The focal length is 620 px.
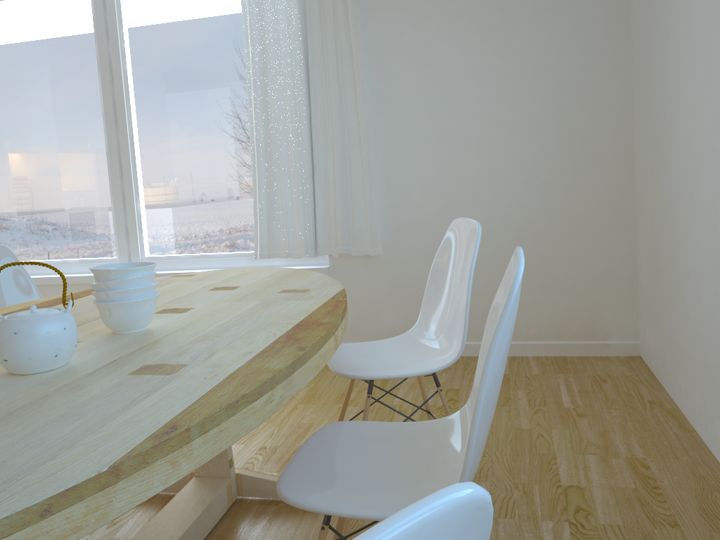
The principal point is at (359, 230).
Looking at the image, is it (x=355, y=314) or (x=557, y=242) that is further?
(x=355, y=314)

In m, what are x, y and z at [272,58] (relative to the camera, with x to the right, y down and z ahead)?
(-0.50, -0.99, 3.55)

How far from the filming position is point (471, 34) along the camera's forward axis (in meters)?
3.39

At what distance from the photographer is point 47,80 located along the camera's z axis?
13.4ft

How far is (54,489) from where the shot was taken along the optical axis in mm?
706

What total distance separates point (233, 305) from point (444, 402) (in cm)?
73

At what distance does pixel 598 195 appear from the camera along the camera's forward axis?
3.32m

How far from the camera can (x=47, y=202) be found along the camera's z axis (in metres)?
4.19

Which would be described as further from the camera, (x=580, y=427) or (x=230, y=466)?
(x=580, y=427)

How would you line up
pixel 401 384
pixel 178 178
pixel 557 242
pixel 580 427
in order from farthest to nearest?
pixel 178 178 > pixel 557 242 > pixel 401 384 > pixel 580 427

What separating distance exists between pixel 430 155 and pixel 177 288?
1.85 metres

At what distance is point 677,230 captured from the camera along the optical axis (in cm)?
252

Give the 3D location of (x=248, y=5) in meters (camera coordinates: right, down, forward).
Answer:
(-0.64, -1.29, 3.57)

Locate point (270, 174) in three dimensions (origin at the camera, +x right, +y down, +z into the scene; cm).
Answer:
(-52, -33, 361)

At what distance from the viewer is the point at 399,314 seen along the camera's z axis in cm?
363

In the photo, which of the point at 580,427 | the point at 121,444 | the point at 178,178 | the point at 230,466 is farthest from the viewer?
the point at 178,178

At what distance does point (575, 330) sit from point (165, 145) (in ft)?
8.89

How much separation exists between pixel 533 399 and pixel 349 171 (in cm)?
157

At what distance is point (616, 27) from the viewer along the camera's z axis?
3.22 meters

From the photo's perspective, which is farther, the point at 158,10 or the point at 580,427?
the point at 158,10

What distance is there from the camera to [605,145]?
329cm

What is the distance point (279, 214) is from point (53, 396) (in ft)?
8.56

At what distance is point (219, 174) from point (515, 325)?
2005 millimetres
